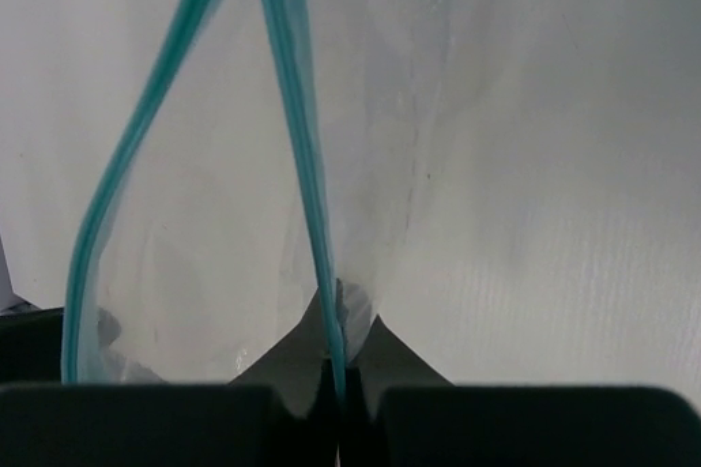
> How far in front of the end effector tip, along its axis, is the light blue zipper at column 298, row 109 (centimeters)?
15.1 centimeters
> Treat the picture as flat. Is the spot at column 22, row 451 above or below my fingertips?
below
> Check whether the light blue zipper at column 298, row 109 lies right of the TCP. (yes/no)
no
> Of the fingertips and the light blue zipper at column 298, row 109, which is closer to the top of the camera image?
the light blue zipper at column 298, row 109
